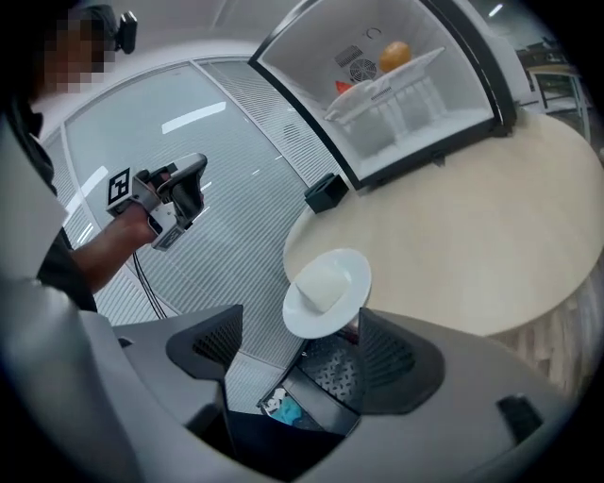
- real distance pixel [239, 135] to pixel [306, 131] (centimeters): 62.6
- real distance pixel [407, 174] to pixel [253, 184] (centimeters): 74.8
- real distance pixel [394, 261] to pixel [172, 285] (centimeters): 78.7
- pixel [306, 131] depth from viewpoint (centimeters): 108.8
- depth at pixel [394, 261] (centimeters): 17.2
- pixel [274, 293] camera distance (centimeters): 76.1
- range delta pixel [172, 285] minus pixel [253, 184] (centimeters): -29.0
